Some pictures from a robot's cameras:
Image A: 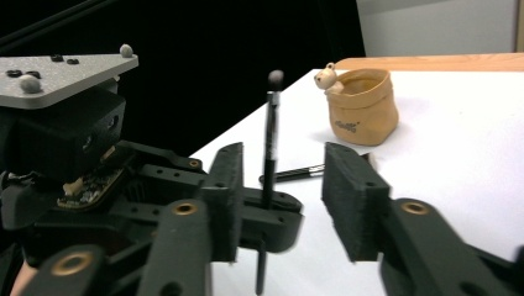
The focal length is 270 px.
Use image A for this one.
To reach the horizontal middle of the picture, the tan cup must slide left.
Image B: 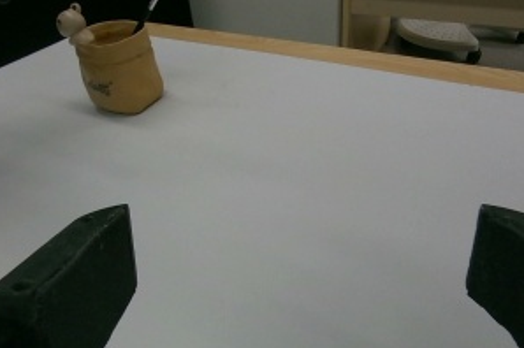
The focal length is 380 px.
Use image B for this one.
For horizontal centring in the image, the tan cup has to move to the right.
